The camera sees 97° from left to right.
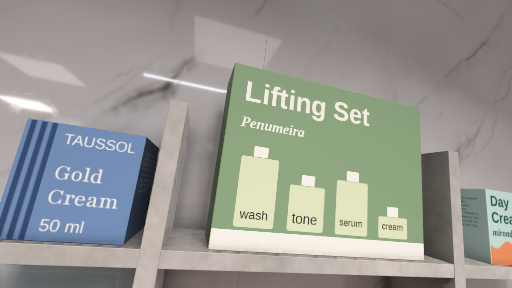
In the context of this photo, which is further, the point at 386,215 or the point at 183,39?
the point at 183,39

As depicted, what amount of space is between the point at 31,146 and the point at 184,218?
20.3cm

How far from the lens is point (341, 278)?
1.311 ft

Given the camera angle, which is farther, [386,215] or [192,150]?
[192,150]

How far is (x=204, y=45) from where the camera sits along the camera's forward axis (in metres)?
0.40

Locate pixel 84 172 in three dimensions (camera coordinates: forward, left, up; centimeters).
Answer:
(23.0, 17.4, -2.9)

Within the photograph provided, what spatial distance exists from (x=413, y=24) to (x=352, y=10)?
172 millimetres

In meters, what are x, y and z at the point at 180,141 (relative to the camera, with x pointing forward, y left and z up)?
(0.250, 0.083, 0.003)

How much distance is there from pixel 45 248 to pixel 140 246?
7.8cm

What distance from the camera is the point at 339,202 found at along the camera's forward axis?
0.30 meters

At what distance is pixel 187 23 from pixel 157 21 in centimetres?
4.9

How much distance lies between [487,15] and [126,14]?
0.91 m

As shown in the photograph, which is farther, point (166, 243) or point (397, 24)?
point (397, 24)

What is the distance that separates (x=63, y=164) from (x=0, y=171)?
166 millimetres

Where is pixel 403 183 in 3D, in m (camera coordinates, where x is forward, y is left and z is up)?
(0.329, -0.214, -0.057)

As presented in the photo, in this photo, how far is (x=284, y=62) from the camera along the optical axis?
441 millimetres

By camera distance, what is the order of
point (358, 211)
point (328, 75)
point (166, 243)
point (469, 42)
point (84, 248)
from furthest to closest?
1. point (469, 42)
2. point (328, 75)
3. point (358, 211)
4. point (166, 243)
5. point (84, 248)

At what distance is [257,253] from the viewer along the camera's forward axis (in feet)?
0.85

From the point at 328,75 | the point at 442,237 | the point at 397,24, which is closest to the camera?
the point at 442,237

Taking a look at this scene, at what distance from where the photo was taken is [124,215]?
23.3 centimetres

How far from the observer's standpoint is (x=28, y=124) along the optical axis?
224 millimetres

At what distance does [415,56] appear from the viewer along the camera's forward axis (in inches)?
21.06

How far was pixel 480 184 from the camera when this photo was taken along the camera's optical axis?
52.2 centimetres
